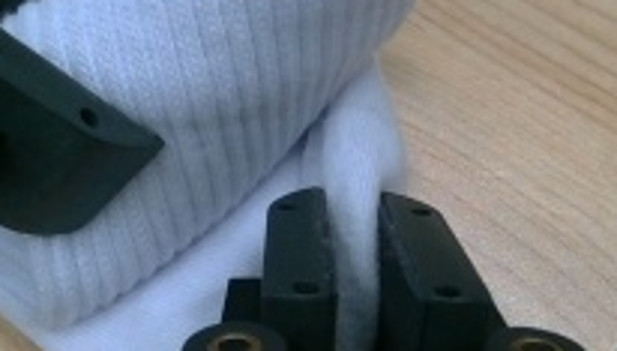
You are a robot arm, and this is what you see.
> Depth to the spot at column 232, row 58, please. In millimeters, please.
The camera is 94 mm from the spot at column 232, row 58.
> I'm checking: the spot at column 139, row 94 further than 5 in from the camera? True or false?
false
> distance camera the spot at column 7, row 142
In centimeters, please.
Estimated at 7.4 cm.
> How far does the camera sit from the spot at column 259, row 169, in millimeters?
Maybe 108 mm.
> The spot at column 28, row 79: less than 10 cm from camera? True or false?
true
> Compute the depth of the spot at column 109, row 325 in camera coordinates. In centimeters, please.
Roughly 9.8 cm.
